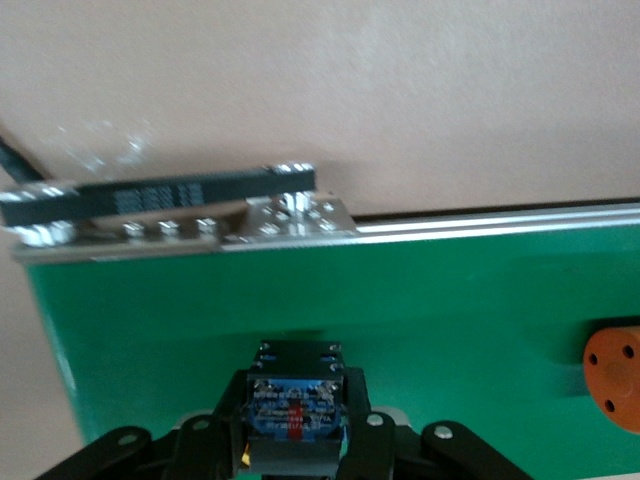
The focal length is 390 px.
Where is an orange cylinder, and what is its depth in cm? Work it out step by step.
Pixel: (612, 352)
Opposite edges: (611, 328), (611, 420)
Size in pixels = 420 - 328 = 92 px
Real size ≈ 4.2 cm
Depth = focal length × real size / size in pixels = 390 × 4.2 / 92 = 17.8 cm
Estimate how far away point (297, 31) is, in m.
0.192
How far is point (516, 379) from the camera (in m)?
0.187
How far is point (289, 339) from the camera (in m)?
0.170
